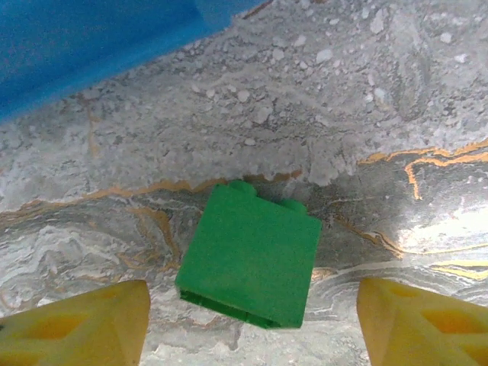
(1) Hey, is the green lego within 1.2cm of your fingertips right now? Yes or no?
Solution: no
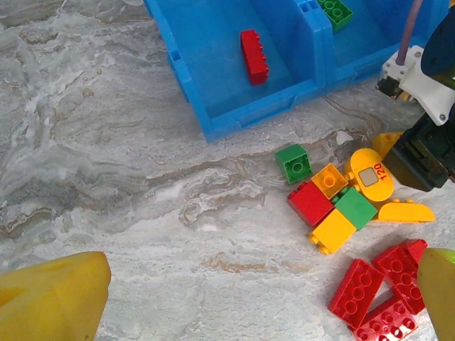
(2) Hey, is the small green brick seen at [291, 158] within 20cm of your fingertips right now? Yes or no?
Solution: no
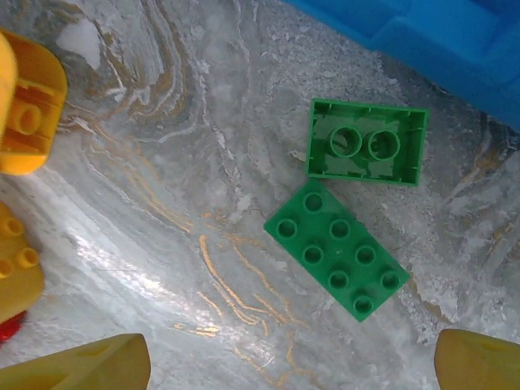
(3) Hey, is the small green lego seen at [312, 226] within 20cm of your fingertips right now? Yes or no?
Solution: yes
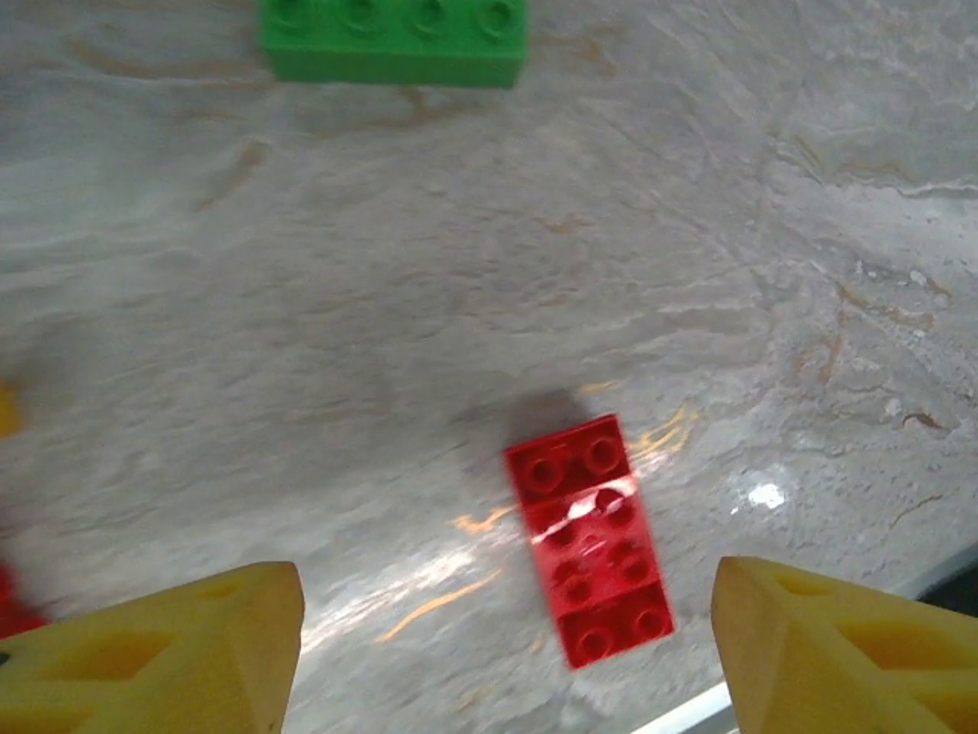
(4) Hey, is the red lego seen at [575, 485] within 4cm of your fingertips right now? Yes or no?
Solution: no
